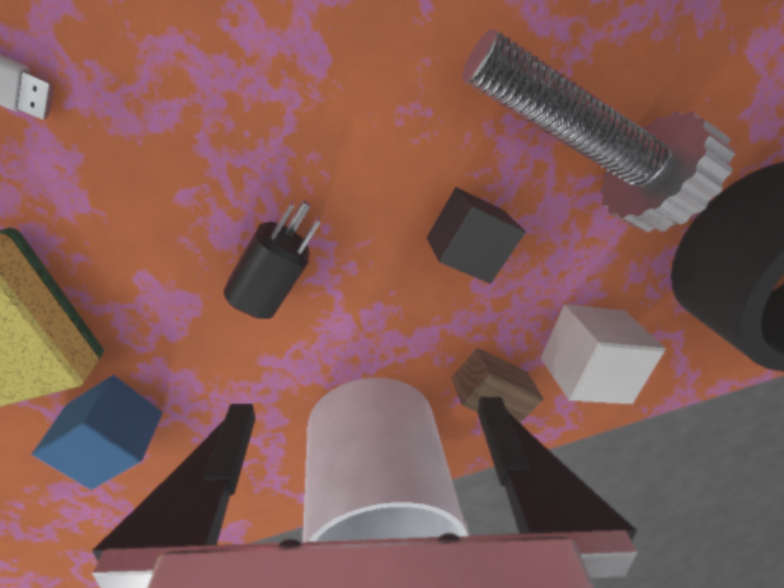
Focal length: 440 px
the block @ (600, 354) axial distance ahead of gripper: 6.3 cm
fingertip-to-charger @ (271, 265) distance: 7.7 cm
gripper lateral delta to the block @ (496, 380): right by 7.0 cm
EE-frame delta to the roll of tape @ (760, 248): right by 17.6 cm, up by 2.5 cm and forward by 6.6 cm
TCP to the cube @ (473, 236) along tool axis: 6.8 cm
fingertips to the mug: right by 0.4 cm, down by 6.9 cm and forward by 3.3 cm
